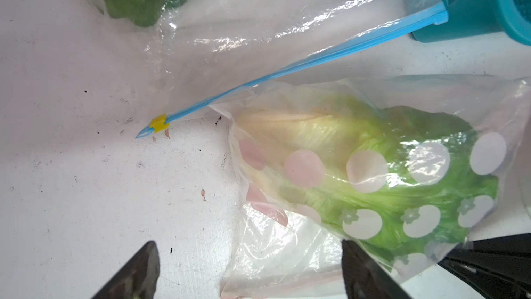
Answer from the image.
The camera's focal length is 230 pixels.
If you edit the photo so the chinese cabbage at [329, 132] and the yellow slider at [160, 126] trade places, would the chinese cabbage at [329, 132] then be on the right or left of the yellow slider at [160, 126]?
a) right b) left
Answer: b) left
To stop the yellow slider at [160, 126] from being pushed sideways into the chinese cabbage at [329, 132], which side of the yellow slider at [160, 126] should a stopper go on, left or right, as the camera sees it?
a) left b) right
Answer: b) right
